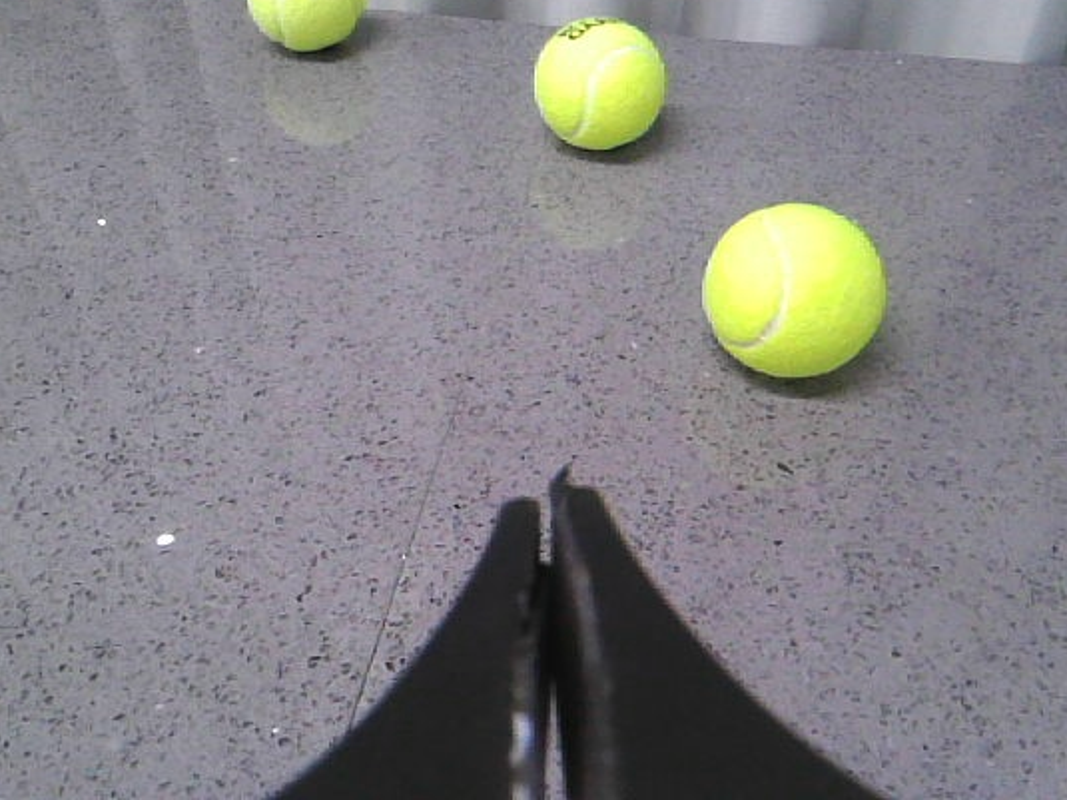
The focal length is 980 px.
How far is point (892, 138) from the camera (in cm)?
54.1
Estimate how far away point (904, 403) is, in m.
0.38
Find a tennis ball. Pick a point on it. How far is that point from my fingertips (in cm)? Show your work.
Where the fingertips would meet: pixel (559, 567), depth: about 11.7 cm
Tennis ball: pixel (794, 276), depth: about 35.3 cm
Ahead = object depth - fingertip depth = 35.3 - 11.7 = 23.6 cm
Right of the fingertips: about 9.0 cm
Down from the fingertips: about -4.0 cm
Total distance = sqrt(ahead^2 + right^2 + down^2) = sqrt(23.6^2 + 9.0^2 + (-4.0)^2) = 25.6 cm
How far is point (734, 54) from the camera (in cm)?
61.9
